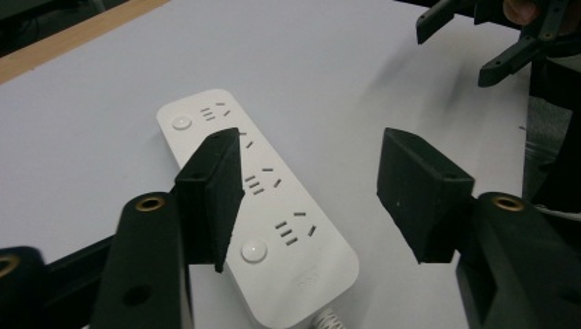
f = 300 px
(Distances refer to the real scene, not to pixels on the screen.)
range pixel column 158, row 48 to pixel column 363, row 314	37.1 cm
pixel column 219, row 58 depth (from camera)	36.1 cm
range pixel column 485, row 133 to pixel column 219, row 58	30.2 cm
